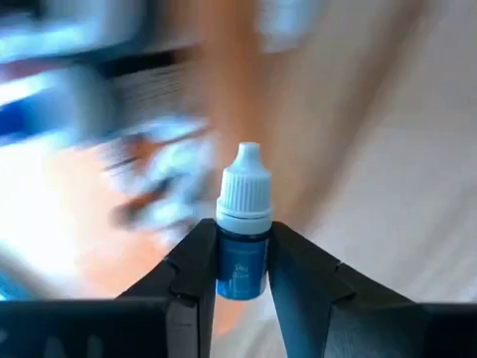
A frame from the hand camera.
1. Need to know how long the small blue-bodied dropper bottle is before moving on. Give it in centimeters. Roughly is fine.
About 5cm.
